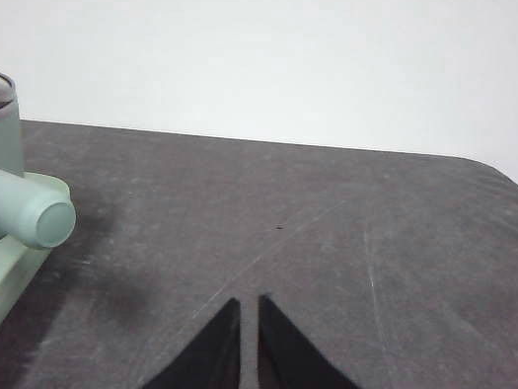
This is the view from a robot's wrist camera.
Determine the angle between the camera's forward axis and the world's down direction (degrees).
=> 65
